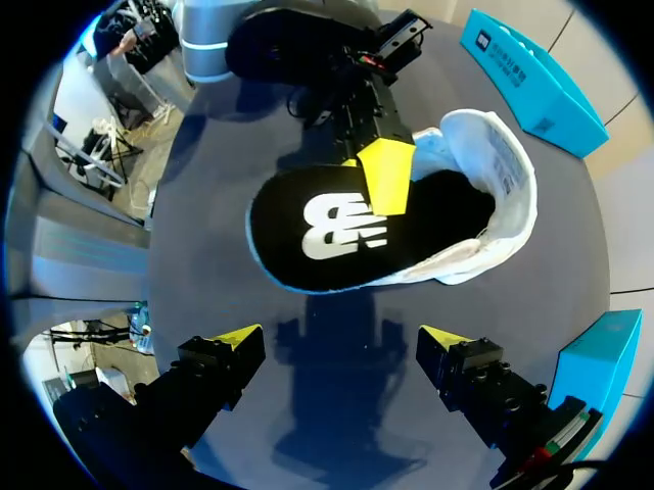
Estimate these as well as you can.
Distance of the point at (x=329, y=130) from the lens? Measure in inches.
9.7 in
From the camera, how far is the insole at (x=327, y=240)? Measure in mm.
95 mm
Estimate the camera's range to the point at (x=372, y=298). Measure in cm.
21.2 cm
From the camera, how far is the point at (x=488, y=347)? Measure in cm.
6.4 cm
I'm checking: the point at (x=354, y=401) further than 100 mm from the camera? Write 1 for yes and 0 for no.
1
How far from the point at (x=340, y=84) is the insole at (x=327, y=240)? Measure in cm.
9.9 cm
